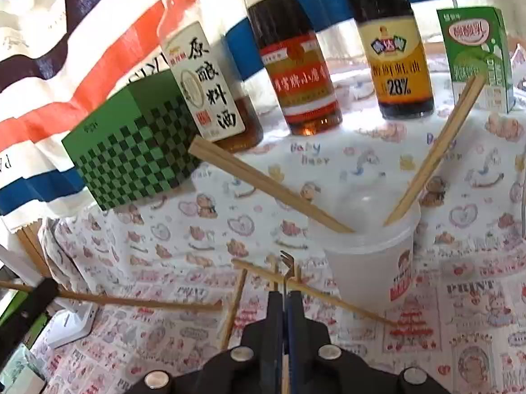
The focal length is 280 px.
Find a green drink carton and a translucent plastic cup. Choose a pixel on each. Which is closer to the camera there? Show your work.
Green drink carton: pixel (473, 32), depth ≈ 16.0 cm
Translucent plastic cup: pixel (370, 261), depth ≈ 20.1 cm
Compare the depths: 16.0 < 20.1
Closer: green drink carton
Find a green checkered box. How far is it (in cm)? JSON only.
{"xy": [128, 150], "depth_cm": 27.3}
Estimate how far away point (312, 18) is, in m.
0.231
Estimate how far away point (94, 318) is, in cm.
39.7
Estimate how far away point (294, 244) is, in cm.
33.6
